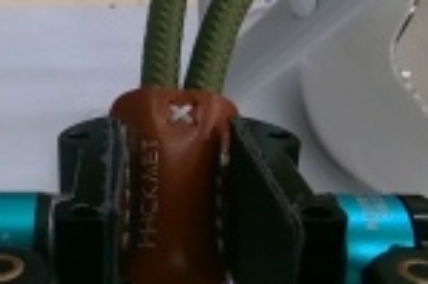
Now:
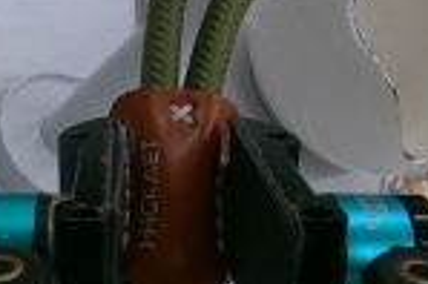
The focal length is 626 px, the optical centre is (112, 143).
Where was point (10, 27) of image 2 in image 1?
[87, 66]
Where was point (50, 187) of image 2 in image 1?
hidden
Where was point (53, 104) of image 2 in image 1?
hidden
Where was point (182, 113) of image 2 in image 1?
moved
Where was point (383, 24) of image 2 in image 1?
out of view
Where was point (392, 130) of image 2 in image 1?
out of view
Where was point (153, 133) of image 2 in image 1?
on the gripper
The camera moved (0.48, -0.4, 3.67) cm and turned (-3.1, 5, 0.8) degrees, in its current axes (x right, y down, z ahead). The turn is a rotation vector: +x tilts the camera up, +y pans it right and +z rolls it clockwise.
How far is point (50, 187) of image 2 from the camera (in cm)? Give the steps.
Same point in image 1: hidden, so can't triangulate
Depth by eye ≈ 23.7 cm
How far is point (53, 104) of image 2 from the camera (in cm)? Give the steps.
Same point in image 1: hidden, so can't triangulate
Depth by eye ≈ 25.4 cm
